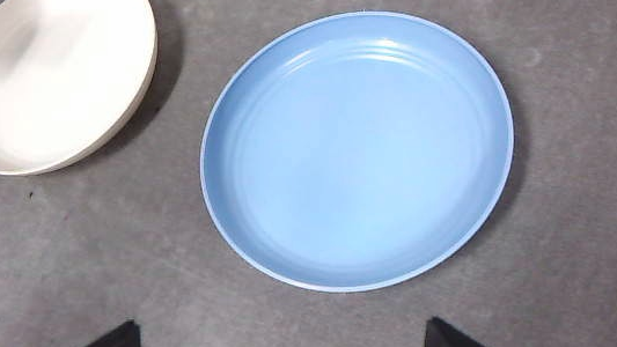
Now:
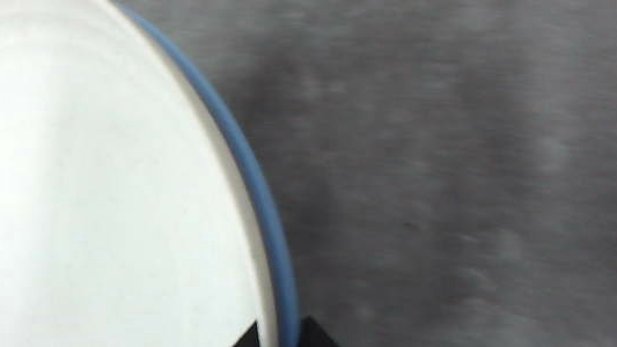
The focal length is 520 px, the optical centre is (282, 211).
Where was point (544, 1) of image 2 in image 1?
out of view
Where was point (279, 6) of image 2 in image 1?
out of view
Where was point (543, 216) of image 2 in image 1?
[512, 89]
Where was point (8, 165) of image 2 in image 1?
out of view
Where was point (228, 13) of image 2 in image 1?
out of view
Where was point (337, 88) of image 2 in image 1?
out of view
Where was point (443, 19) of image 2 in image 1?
out of view
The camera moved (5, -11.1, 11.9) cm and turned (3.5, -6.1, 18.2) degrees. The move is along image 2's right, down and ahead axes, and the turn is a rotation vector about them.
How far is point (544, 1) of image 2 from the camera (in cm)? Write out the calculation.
Match in image 1: out of view, so can't triangulate
Depth ≈ 24.2 cm
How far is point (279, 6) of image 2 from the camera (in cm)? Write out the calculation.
Match in image 1: out of view, so can't triangulate
Depth ≈ 31.9 cm
